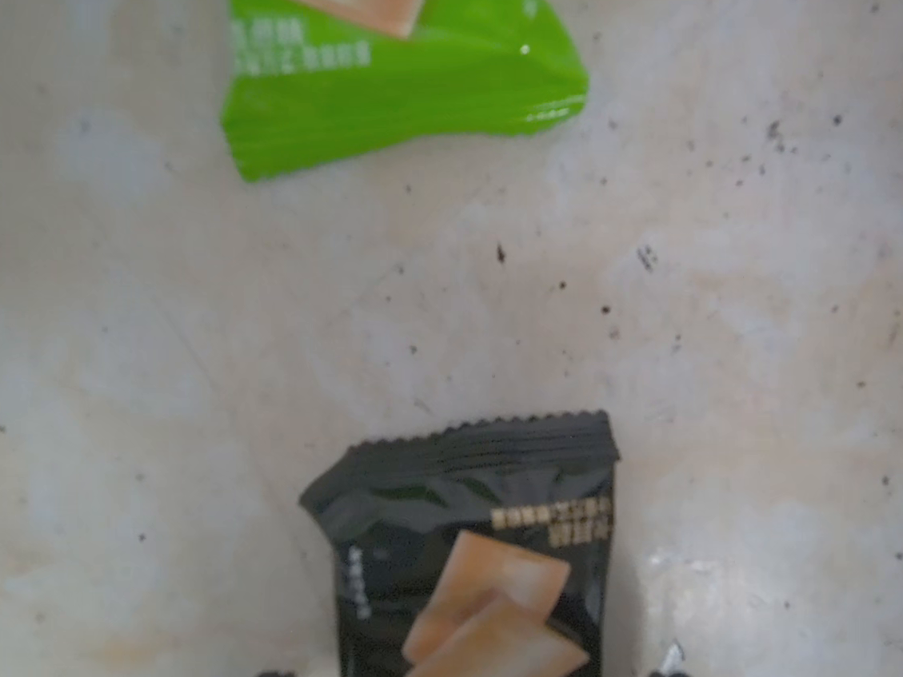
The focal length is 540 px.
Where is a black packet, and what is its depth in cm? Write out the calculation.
Position in the image: (488, 497)
Endpoints: (338, 623), (601, 623)
Apparent size = 601 - 338 = 263 px
Actual size ≈ 4.1 cm
Depth = focal length * actual size / apparent size = 540 * 4.1 / 263 = 8.4 cm
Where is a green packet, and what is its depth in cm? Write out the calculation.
Position in the image: (338, 87)
Endpoints: (231, 28), (559, 20)
Apparent size = sqrt((559 - 231)^2 + (28 - 20)^2) = 328 px
Actual size ≈ 4.3 cm
Depth = focal length * actual size / apparent size = 540 * 4.3 / 328 = 7.1 cm
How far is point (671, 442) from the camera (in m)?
0.091
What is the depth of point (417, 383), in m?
0.090
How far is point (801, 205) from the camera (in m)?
0.083
